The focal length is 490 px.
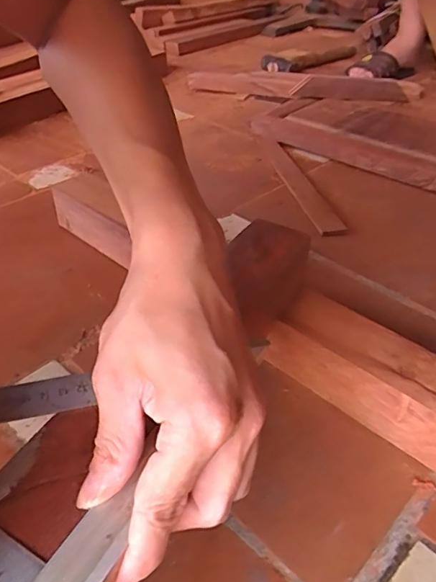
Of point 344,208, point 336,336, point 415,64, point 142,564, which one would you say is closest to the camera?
point 142,564

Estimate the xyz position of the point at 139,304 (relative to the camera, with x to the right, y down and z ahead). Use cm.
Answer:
(-3.4, 0.6, 21.5)

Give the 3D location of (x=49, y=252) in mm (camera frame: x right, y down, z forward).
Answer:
(-204, -47, 586)

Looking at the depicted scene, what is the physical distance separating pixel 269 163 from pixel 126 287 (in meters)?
0.57

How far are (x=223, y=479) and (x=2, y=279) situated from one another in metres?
0.42

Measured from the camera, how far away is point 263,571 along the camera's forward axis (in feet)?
1.03

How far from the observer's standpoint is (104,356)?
0.724 ft

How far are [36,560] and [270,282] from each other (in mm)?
256

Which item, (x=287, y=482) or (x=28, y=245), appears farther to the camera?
(x=28, y=245)

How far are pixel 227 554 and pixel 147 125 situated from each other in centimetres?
27.0

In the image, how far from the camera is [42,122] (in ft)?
2.92

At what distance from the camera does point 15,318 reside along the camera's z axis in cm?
49.2

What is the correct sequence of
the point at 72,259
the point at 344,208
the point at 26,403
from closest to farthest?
the point at 26,403
the point at 72,259
the point at 344,208

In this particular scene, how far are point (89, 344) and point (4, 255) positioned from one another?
0.666ft

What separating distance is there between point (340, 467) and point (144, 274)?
0.23m

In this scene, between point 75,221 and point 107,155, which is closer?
point 107,155

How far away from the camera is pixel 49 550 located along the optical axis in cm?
21.2

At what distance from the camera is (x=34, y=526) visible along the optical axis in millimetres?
220

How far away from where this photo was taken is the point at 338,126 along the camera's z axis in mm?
804

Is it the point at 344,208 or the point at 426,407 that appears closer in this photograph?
the point at 426,407

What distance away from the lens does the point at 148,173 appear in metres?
0.25

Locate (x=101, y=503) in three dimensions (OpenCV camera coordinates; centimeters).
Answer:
(-5.2, 9.6, 22.3)

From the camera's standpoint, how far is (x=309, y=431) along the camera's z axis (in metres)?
0.39
